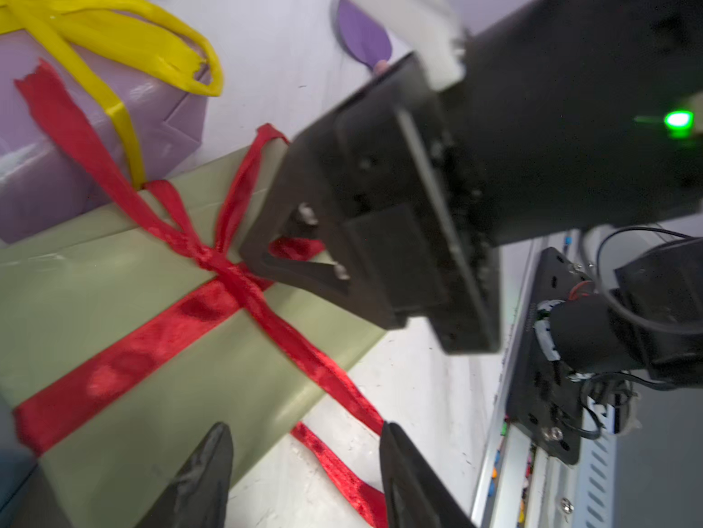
**Can you tell me the distance from the gripper's fingers to the red ribbon at (75, 398), in cm? No need to be exact.**
Approximately 9 cm

